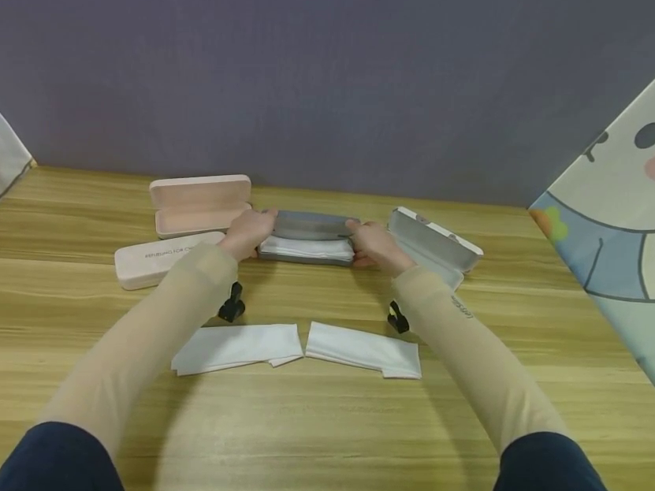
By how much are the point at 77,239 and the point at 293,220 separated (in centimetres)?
34.4

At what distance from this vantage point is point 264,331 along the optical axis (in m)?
0.466

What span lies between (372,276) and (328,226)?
116 mm

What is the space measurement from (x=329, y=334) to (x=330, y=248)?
165 millimetres

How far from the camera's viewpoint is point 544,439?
0.302 metres

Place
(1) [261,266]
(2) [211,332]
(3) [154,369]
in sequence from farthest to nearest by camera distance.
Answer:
1. (1) [261,266]
2. (2) [211,332]
3. (3) [154,369]

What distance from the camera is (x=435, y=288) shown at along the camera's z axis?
1.352ft

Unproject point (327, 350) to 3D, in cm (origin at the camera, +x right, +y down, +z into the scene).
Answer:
(0.0, 15.4, 47.4)

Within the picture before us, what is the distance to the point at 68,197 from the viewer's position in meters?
0.579

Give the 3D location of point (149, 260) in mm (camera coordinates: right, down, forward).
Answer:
(-250, 23, 486)

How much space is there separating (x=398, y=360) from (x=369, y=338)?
0.157 ft

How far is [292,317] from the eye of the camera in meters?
0.495

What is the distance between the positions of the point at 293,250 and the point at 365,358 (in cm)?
20.8

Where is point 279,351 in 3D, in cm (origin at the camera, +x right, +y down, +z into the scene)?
(-6.1, 14.9, 45.3)

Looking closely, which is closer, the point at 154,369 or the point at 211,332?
the point at 154,369

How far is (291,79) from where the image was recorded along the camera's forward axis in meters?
0.492

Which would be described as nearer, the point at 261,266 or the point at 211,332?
the point at 211,332

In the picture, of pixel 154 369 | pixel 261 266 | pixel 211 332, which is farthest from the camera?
pixel 261 266

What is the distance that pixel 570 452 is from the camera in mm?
300

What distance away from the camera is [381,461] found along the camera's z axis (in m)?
0.394

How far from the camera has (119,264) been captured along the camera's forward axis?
0.473m

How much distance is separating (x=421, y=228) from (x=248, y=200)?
0.997 feet
